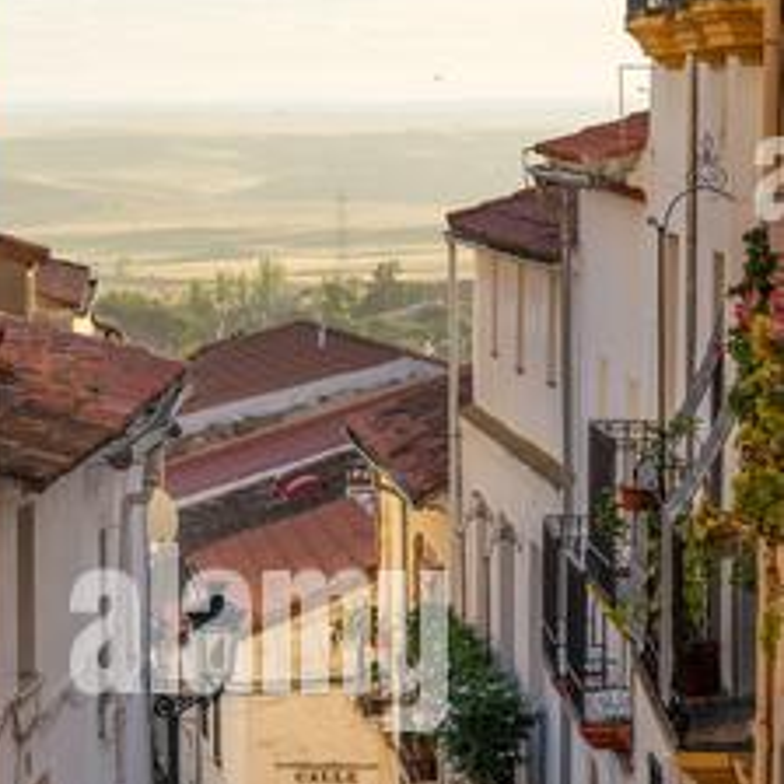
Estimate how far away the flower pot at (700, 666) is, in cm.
1720.3
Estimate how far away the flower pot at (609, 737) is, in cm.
2299.2
